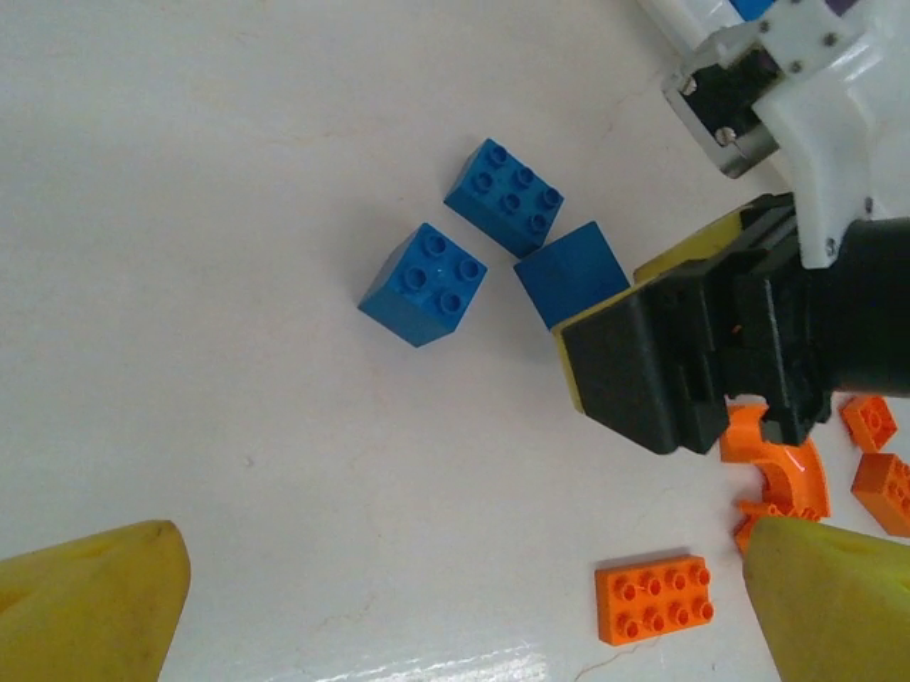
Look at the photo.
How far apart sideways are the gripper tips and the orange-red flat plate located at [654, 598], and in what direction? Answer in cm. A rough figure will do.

Right: 9 cm

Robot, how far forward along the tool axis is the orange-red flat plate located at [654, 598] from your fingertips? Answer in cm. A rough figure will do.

12 cm

